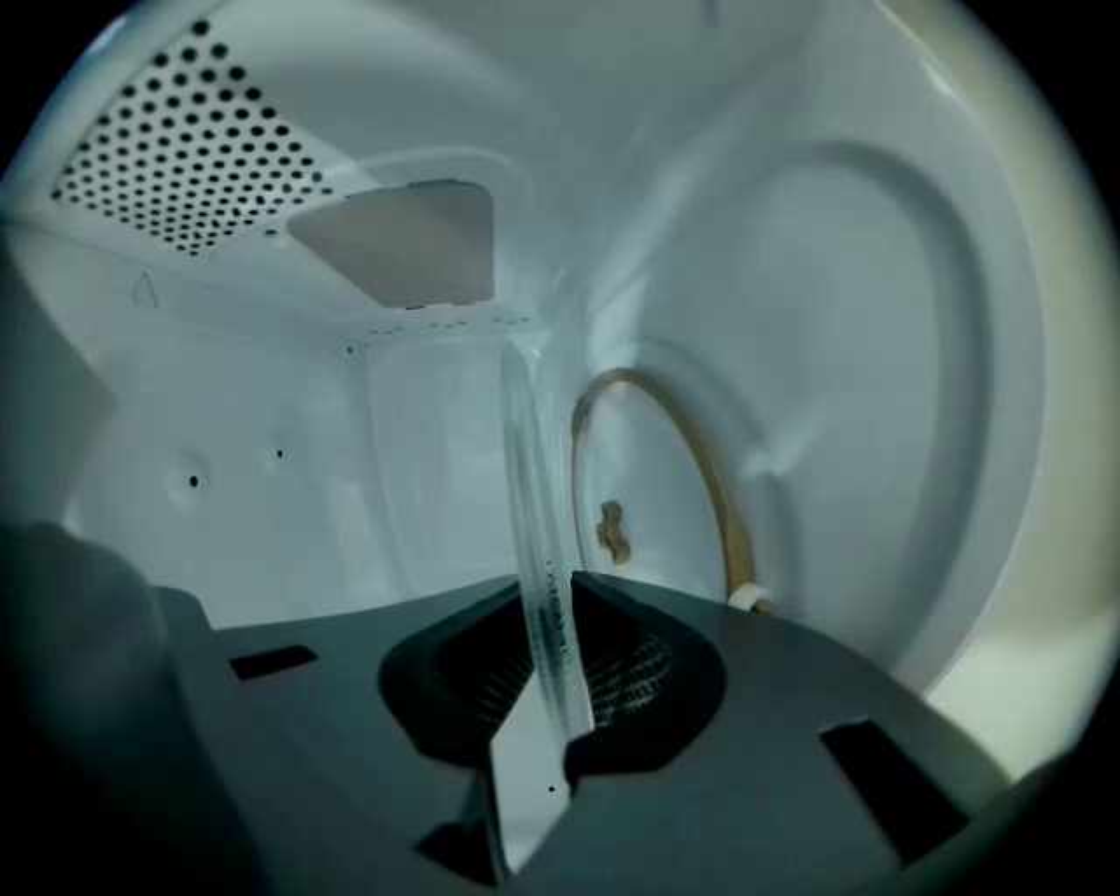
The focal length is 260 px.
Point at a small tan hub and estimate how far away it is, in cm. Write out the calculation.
Position in the image: (609, 524)
Opposite edges: (605, 503), (617, 563)
Size in the image = √((617 − 605)² + (563 − 503)²) = 61 px
True size ≈ 3.3 cm
Distance from the camera = focal length × true size / size in the image = 260 × 3.3 / 61 = 14.1 cm
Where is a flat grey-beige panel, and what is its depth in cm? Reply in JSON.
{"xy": [401, 240], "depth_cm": 8.0}
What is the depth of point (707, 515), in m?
0.075
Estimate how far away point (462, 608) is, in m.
0.072
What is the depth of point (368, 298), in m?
0.121
